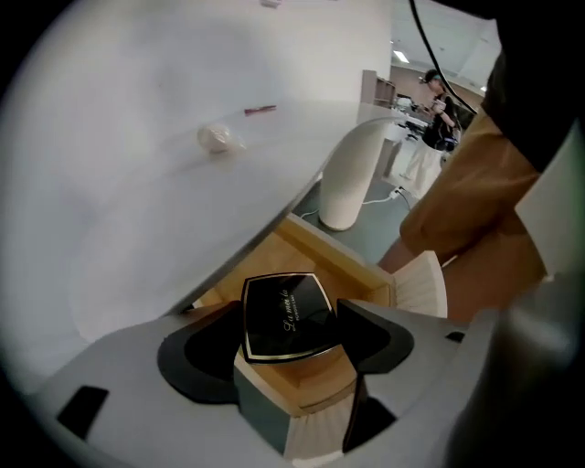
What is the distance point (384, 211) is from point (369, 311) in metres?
1.009

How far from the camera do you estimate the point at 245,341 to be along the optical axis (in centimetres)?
8.2

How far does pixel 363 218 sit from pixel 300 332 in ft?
2.954

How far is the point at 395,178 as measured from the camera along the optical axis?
4.242 feet

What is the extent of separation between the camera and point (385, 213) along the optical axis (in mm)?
841

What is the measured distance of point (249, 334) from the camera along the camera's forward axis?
0.086m

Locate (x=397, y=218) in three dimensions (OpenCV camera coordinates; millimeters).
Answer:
(742, -114, 813)

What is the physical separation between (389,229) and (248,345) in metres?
0.968

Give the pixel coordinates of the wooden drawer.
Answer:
[323,248]

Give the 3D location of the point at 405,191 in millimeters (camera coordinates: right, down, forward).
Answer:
(975, -363, 938)

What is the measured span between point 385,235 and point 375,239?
8.0cm

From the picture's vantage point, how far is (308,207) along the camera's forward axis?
959 mm

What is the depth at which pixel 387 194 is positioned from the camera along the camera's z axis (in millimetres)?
933

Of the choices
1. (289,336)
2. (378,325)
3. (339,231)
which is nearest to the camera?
(378,325)

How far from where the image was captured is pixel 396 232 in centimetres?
75.5

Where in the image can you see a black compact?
[284,313]

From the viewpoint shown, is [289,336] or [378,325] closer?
[378,325]

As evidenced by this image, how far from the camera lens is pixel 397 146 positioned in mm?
1019
